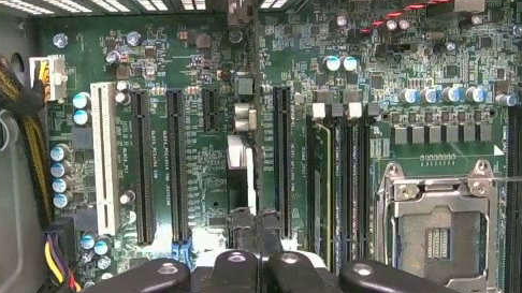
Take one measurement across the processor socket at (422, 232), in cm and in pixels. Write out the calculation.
True size ≈ 7.6 cm
Edge pixels: (376, 234), (496, 231)
Size in pixels = √((496 - 376)² + (234 - 231)²) = 120 px
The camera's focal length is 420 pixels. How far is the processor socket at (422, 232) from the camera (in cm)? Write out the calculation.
Distance = focal length × true size / size in pixels = 420 × 7.6 / 120 = 26.6 cm
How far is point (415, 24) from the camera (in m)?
0.247
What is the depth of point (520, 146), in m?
0.255
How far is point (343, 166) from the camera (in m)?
0.248
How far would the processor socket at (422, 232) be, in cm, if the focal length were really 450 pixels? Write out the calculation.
Distance = focal length × true size / size in pixels = 450 × 7.6 / 120 = 28.5 cm
